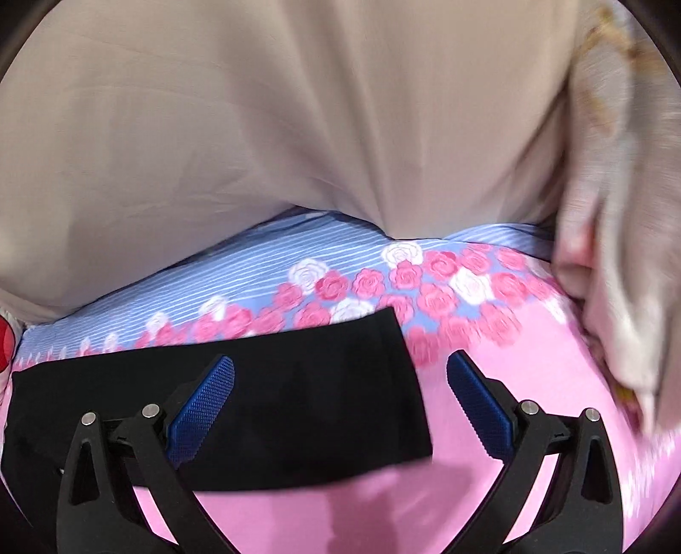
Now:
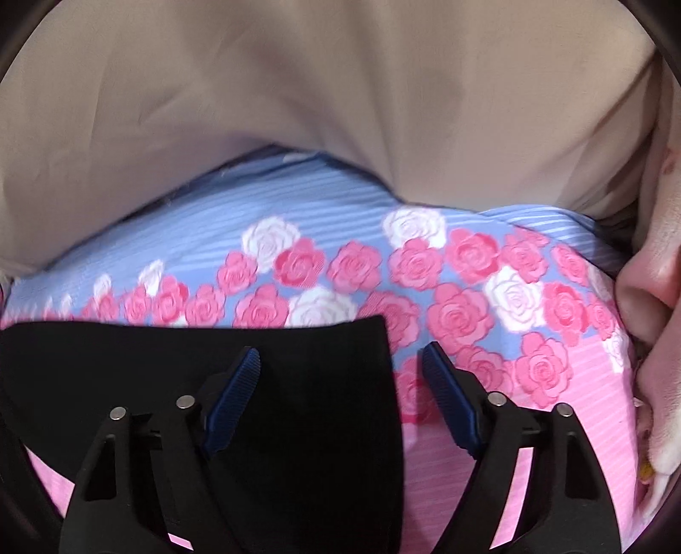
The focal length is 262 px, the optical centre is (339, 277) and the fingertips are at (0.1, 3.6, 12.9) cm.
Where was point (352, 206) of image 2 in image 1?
[360, 246]
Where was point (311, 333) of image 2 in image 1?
[346, 325]
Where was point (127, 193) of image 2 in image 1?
[187, 245]
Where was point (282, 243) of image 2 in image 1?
[317, 274]
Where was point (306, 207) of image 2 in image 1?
[329, 249]
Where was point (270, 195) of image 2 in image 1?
[301, 243]
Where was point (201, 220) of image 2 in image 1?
[249, 264]
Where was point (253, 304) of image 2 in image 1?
[305, 315]
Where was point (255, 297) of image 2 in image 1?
[306, 310]
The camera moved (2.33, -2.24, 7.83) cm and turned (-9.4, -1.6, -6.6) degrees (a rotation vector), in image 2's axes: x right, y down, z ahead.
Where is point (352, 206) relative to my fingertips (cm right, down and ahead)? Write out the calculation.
Match in image 1: (360, 246)
Lens distortion: small
Without the rotation = (360, 246) rotated by (9.4, 1.6, 6.6) degrees = (374, 204)
Shift in x = 374 - 352 = 22 px
Pixels from centre = 374 - 339 = 35 px
Depth = (focal length · move right - pixels from centre · move ahead) / shift = (262 · 2.33 - 35 · 7.83) / 22 = (610.46 - 274.05) / 22 = 336.41 / 22 = 15.3 cm
Right of the camera ≈ 0.7 cm
Down from the camera ≈ -4.3 cm
From the fingertips = (right, down, depth) - fingertips = (0.7, -4.3, 15.3) - (0.1, 3.6, 12.9) = (0.6, -7.9, 2.4) cm
Would closing now pinch that exact spot? no
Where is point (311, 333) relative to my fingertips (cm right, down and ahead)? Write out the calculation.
Match in image 1: (346, 325)
Lens distortion: small
Without the rotation = (346, 325) rotated by (9.4, 1.6, 6.6) degrees = (350, 282)
Shift in y = 282 - 333 = -51 px
Pixels from centre = 282 - 277 = 5 px
Depth = (focal length · move down - pixels from centre · move ahead) / shift = (262 · (-2.24) - 5 · 7.83) / (-51) = (-586.88 - 39.15) / (-51) = -626.03 / (-51) = 12.3 cm
Right of the camera = (x - centre x) · depth / focal length = (311 - 339) · 12.3 / 262 = -1.3 cm
Down from the camera = (y - centre y) · depth / focal length = (333 - 277) · 12.3 / 262 = 2.6 cm
From the fingertips = (right, down, depth) - fingertips = (-1.3, 2.6, 12.3) - (0.1, 3.6, 12.9) = (-1.4, -1.0, -0.6) cm
Would closing now pinch that exact spot? maybe
